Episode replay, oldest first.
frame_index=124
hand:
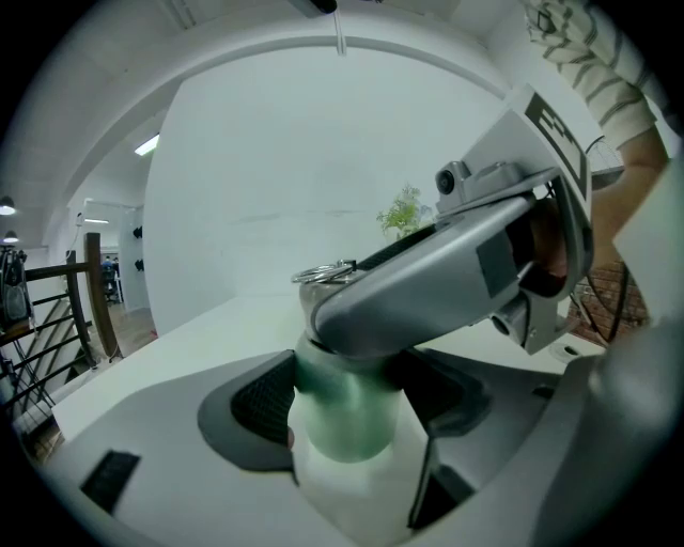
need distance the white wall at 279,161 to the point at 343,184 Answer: roughly 256 mm
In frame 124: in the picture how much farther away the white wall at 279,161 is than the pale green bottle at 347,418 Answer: roughly 418 mm
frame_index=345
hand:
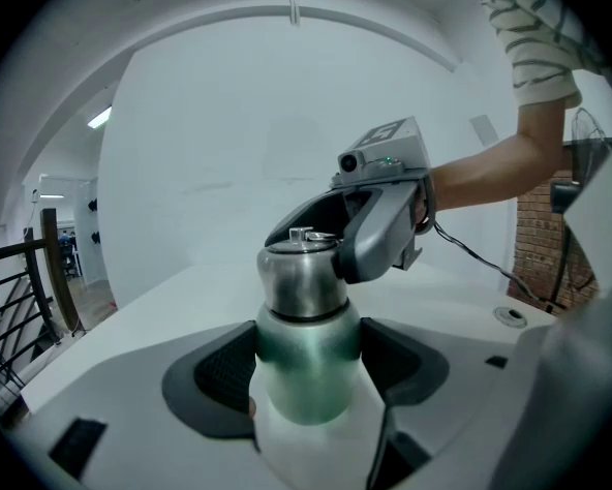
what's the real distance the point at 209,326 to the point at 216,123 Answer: roughly 659 mm
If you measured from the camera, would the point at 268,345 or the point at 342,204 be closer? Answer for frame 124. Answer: the point at 268,345
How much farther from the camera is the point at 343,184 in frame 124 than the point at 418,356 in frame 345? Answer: 478 mm
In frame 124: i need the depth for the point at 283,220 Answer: roughly 530 mm
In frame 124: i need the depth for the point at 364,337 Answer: roughly 55 mm
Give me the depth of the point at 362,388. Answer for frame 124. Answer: roughly 85 mm
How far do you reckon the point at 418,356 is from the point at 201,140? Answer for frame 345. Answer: roughly 741 mm
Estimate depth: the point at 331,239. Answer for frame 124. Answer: roughly 550 mm
